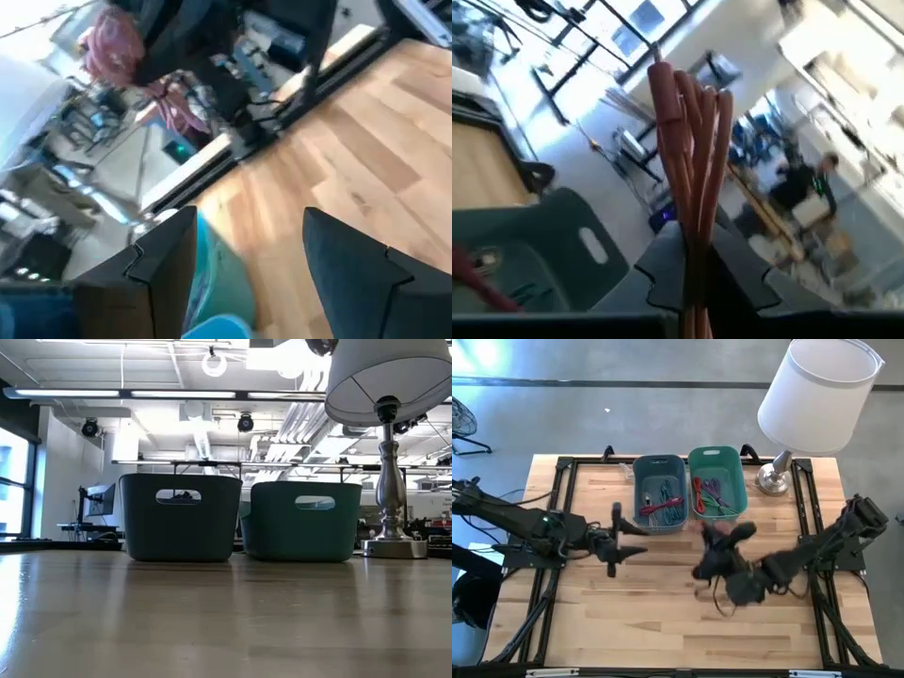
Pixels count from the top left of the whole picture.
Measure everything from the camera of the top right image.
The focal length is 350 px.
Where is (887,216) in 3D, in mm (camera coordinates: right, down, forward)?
(2218, 504, 3805)

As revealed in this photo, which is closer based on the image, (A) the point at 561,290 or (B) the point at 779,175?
(A) the point at 561,290

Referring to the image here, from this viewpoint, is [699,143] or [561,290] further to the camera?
[561,290]

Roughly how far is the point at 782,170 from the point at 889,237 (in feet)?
4.828

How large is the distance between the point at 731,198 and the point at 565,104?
184.4 centimetres

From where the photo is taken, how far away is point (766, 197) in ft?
11.002

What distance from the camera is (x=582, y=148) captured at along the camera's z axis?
3065 millimetres

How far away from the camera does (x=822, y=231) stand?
3.684 meters

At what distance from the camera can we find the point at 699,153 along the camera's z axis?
9.7 centimetres

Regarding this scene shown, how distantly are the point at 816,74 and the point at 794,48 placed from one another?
0.510 m

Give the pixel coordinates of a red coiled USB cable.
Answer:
(682, 142)

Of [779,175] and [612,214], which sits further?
[779,175]

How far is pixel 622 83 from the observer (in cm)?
464.8

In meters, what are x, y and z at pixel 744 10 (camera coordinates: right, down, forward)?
(0.909, -2.179, 4.880)

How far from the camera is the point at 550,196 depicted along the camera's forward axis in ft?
1.642

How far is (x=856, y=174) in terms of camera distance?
3.867 metres

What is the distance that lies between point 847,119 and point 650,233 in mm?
2648

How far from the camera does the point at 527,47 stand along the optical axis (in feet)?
10.882
